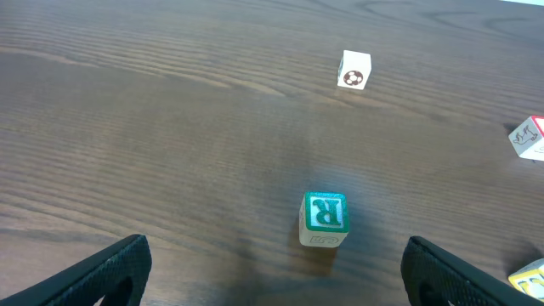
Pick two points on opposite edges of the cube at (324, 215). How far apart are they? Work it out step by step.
True span ≈ 4.0 cm
Endpoints: (324, 192), (324, 246)
Apparent span = 246 − 192 = 54 px
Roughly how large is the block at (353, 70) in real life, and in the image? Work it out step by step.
True span ≈ 3.8 cm
Endpoints: (351, 87), (357, 53)
Apparent span = √((357 − 351)² + (87 − 53)²) = 35 px
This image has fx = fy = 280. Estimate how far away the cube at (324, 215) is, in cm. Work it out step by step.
Depth = focal length × true span / apparent span = 280 × 4.0 / 54 = 20.7 cm
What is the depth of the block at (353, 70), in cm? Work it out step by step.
Depth = focal length × true span / apparent span = 280 × 3.8 / 35 = 30.4 cm
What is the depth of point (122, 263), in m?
0.080
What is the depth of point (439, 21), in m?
0.433
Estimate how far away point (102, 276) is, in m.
0.071
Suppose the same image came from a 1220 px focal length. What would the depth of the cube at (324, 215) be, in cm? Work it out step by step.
Depth = focal length × true span / apparent span = 1220 × 4.0 / 54 = 90.4 cm
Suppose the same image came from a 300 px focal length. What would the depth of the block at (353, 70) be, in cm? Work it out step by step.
Depth = focal length × true span / apparent span = 300 × 3.8 / 35 = 32.6 cm
